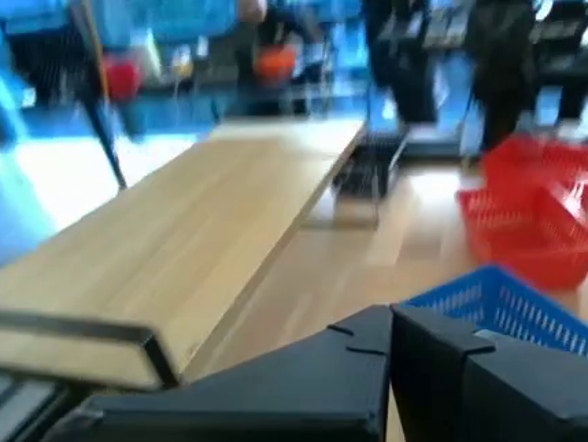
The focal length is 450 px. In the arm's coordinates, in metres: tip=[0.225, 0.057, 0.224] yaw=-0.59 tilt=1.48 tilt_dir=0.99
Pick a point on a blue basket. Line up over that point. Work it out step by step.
Blue basket: pixel (485, 297)
Going straight down, the gripper lands: below the picture
Offset right in the picture ≈ 0.105 m
Offset up in the picture ≈ 0.273 m
Picture right, in the arm's axes = (cos(yaw), sin(yaw)) = (cos(-0.59), sin(-0.59)) = (0.831, -0.556)
Picture up, in the arm's axes = (-sin(yaw), cos(yaw)) = (0.556, 0.831)
Move = offset right × picture right + offset up × picture up = 0.105 × (0.831, -0.556) + 0.273 × (0.556, 0.831) = (0.239, 0.168) m
Goal = tip + move = (0.225, 0.057) + (0.239, 0.168) = (0.464, 0.225) m
Length of the move = √(0.239² + 0.168²) = 0.292 m
Already lined up (within 0.02 m)? 0.292 ≥ 0.02, so no
